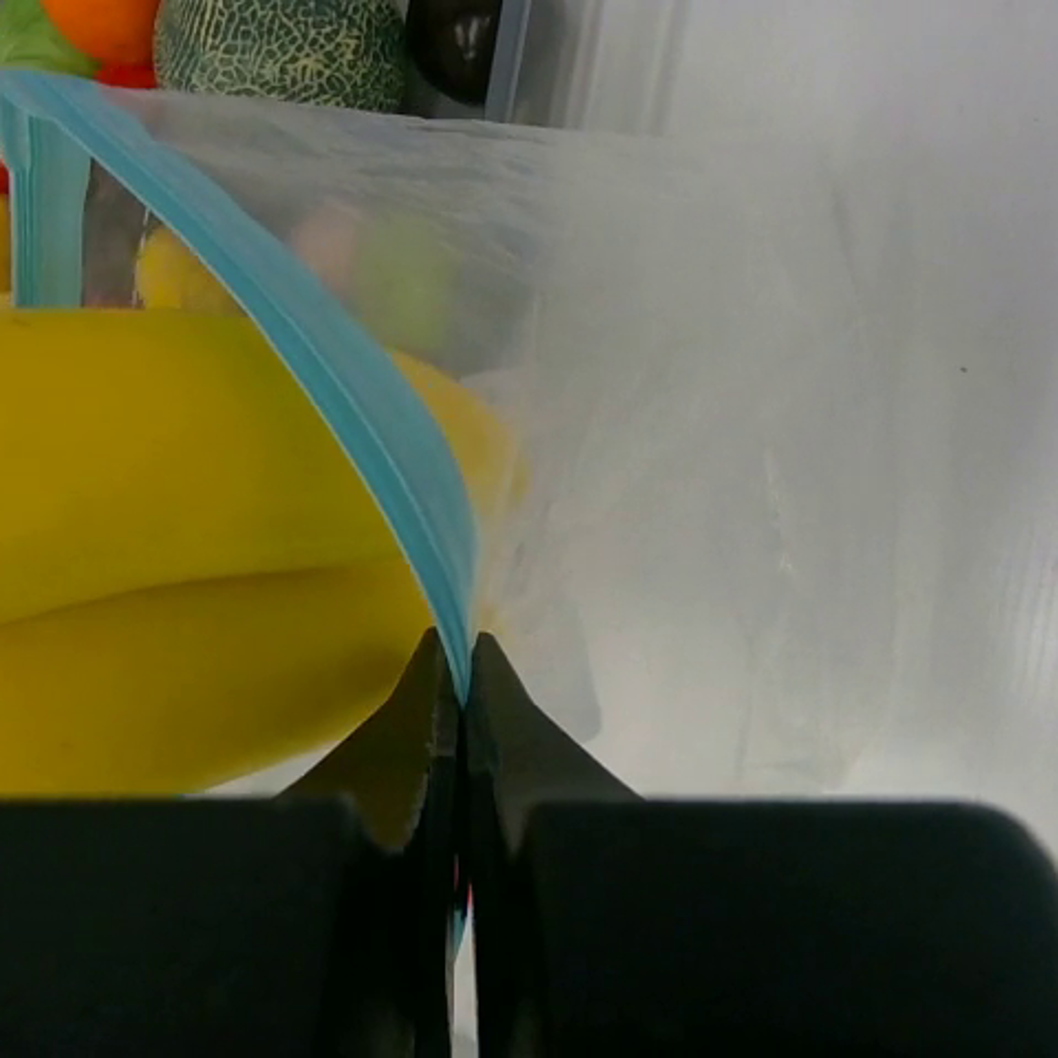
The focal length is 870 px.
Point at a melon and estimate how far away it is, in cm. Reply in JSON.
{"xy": [327, 54], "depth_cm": 36.0}
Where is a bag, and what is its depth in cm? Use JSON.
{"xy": [646, 303], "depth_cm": 35.3}
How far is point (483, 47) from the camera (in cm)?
36.7
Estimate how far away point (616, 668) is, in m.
0.374
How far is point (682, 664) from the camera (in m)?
0.371
